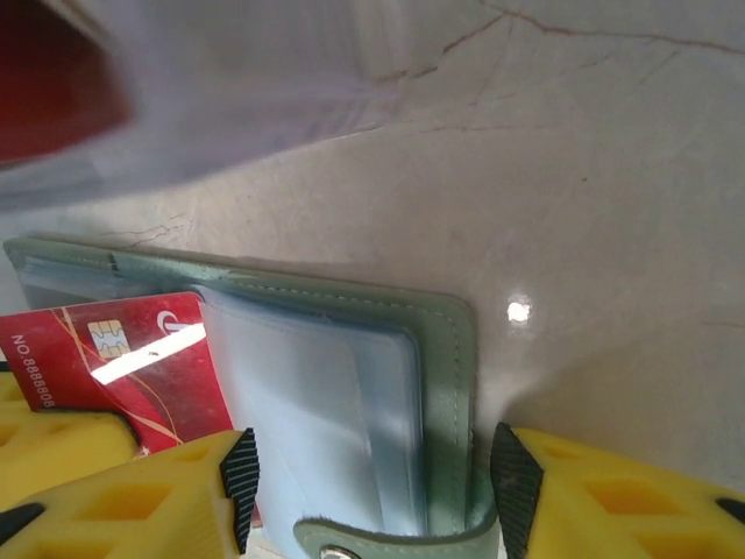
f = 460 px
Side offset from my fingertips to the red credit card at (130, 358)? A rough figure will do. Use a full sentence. Compared with the fingertips, the red credit card at (130, 358) sits off to the side by 7 cm to the left.
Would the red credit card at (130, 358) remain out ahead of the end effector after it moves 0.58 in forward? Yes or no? yes
